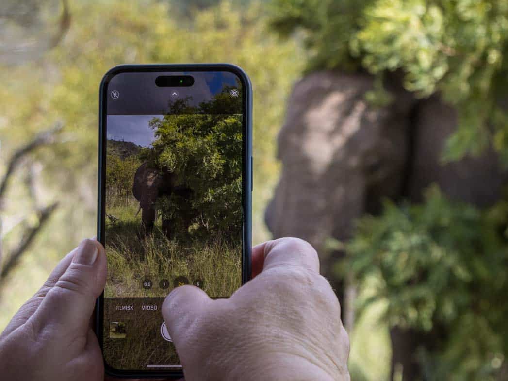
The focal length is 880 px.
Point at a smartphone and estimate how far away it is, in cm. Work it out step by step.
Location: (169, 201)
Endpoints: (141, 375), (190, 66)
Size in the image = √((190 - 141)² + (375 - 66)²) = 313 px
Physical size ≈ 16.2 cm
Distance from the camera = focal length · physical size / size in the image = 880 · 16.2 / 313 = 45.5 cm
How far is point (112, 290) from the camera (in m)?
0.452
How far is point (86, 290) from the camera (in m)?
0.413
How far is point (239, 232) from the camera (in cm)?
45.5
